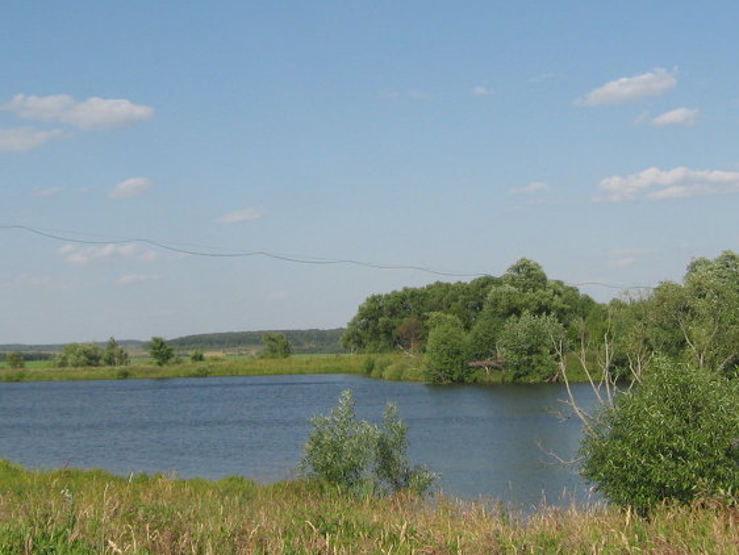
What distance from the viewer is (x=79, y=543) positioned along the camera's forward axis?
5516 millimetres

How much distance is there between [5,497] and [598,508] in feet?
19.7

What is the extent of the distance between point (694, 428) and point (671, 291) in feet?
101

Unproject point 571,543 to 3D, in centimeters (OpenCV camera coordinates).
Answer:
(115, 151, 556)

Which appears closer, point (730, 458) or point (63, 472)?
point (730, 458)

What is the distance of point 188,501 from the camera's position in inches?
509

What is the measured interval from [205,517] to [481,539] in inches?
133

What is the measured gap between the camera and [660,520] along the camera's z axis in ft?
25.7

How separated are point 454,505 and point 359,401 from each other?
59.4 metres

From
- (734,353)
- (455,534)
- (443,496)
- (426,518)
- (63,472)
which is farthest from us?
(734,353)

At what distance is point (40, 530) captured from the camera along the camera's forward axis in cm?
580

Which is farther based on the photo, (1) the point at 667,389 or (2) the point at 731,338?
(2) the point at 731,338

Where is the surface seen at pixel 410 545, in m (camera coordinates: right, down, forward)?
(0.27, 1.69, 6.20)

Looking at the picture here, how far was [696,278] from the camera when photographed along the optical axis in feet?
169

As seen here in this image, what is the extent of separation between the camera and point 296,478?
1127 inches

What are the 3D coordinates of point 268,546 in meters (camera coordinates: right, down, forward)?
(-0.62, 1.66, 6.11)

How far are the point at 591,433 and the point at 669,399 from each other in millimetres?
2246

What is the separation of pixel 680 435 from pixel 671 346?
29.1 meters

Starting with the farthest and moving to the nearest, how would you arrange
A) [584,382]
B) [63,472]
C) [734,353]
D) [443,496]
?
[584,382] → [734,353] → [63,472] → [443,496]

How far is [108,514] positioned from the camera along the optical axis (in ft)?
24.4

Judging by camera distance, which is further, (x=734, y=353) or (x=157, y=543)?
(x=734, y=353)

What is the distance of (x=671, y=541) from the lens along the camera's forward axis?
566 centimetres

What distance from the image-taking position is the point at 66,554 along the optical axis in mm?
5179
